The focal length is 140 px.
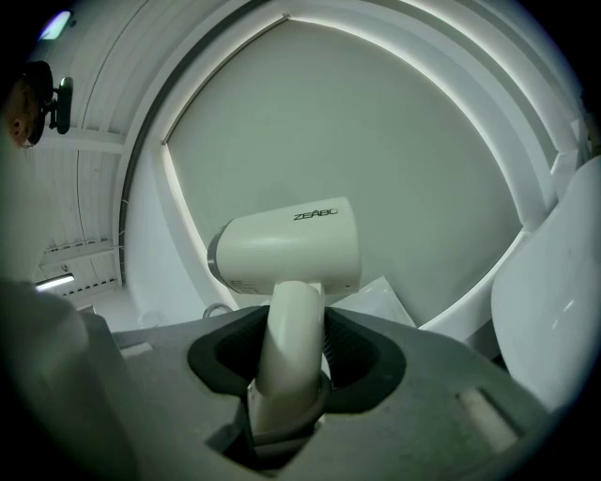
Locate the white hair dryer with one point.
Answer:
[287, 249]

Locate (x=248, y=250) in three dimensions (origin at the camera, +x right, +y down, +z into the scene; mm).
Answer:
(-36, 7, 94)

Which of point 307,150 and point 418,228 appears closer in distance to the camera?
point 418,228

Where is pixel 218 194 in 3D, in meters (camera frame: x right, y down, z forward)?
(-0.446, -0.243, 0.690)

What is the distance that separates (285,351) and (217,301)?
833 mm

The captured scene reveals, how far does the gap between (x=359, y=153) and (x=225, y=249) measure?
552 millimetres

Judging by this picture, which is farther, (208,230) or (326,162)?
(208,230)

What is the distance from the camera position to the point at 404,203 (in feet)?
1.401

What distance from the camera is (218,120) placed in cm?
64.5

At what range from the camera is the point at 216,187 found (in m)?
0.690

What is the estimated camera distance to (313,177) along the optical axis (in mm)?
518

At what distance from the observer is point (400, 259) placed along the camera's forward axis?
45.5 cm

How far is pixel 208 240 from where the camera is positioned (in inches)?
29.70

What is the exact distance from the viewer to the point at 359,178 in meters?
0.467

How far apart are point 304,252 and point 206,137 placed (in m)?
1.081

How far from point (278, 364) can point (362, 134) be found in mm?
644

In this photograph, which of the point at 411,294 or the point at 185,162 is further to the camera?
the point at 185,162

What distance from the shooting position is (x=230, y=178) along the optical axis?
0.650m
